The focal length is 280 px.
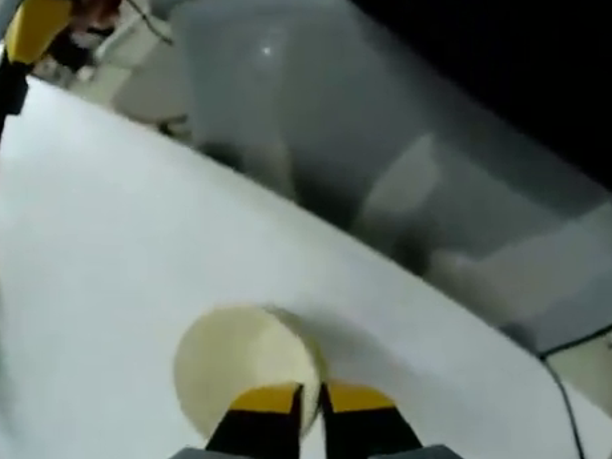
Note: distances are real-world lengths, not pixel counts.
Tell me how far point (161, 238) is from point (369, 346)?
220 mm

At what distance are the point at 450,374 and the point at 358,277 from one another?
11.9 centimetres

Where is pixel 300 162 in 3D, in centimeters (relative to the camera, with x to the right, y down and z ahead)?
(-0.5, -5.9, 24.5)

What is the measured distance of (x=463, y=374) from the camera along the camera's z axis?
0.194 meters

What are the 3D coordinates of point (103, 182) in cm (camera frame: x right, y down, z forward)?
(-25.9, -6.8, 29.3)

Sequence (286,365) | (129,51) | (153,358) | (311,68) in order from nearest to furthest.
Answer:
(286,365) < (311,68) < (153,358) < (129,51)

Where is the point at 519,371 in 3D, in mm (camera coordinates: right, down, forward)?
(203, 126, 185)

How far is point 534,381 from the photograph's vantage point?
0.178 m

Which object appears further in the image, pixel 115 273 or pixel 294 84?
pixel 115 273

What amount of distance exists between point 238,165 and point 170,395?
24.3cm

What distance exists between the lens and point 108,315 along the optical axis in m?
0.247

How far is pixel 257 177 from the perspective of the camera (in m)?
0.281

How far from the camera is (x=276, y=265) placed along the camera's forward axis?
23.8 centimetres

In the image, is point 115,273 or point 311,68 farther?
point 115,273

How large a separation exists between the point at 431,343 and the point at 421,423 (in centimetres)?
7.4

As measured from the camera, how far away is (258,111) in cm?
22.4

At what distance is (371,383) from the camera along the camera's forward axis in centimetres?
20.3

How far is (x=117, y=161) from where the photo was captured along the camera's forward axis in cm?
29.7

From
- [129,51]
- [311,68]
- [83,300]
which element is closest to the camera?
[311,68]

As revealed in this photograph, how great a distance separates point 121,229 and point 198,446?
0.246m

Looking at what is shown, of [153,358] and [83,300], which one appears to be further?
[83,300]

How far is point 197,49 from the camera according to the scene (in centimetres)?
19.5

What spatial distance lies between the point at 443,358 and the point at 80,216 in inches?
17.50
